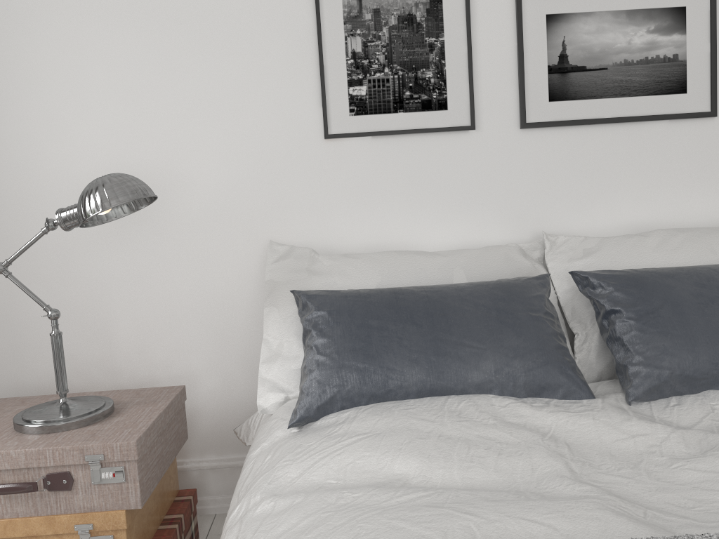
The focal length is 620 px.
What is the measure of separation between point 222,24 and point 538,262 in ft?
4.57

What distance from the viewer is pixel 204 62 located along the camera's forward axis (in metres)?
2.21

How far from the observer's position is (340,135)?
2.23 m

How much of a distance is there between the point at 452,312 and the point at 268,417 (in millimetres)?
616

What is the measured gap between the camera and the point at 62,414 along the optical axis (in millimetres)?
1755

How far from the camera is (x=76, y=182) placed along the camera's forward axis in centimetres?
223

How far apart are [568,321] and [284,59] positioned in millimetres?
1331

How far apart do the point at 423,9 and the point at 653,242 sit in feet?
3.69

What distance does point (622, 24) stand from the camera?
7.32ft

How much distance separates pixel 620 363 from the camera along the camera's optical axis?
1728 mm

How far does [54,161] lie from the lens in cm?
222

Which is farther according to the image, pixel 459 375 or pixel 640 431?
pixel 459 375

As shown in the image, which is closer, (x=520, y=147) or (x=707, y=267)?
(x=707, y=267)

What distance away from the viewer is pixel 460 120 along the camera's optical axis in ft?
7.37

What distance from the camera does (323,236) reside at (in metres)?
2.28

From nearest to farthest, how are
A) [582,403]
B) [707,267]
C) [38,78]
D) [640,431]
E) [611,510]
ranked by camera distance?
[611,510]
[640,431]
[582,403]
[707,267]
[38,78]

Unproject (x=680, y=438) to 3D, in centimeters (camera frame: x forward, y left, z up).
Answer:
(143, -74, -39)

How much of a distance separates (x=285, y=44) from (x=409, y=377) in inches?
50.6

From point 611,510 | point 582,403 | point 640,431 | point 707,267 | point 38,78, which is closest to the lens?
point 611,510

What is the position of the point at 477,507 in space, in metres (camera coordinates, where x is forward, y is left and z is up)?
(1.14, -0.22, -0.44)

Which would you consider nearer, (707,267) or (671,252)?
(707,267)

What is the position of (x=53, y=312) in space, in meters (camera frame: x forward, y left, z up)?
(1.79, 0.88, -0.12)

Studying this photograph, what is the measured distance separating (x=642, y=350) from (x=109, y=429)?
57.7 inches
